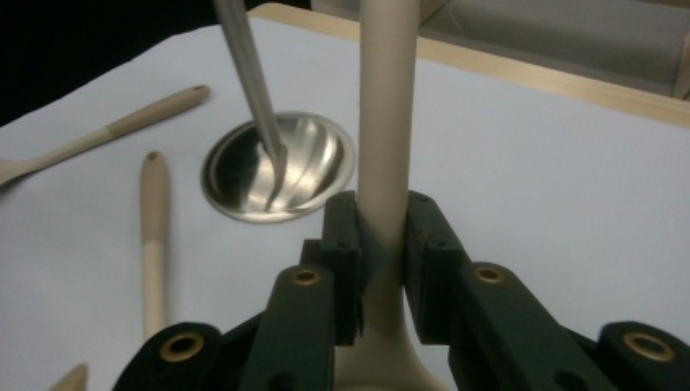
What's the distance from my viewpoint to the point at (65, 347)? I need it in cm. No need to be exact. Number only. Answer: 24
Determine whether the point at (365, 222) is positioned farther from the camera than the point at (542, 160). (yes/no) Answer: No.
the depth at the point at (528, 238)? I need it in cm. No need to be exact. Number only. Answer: 27
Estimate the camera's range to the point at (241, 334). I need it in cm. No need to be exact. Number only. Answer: 6
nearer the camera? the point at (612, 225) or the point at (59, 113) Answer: point at (612, 225)
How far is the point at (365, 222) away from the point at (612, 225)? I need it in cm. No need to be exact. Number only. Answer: 27
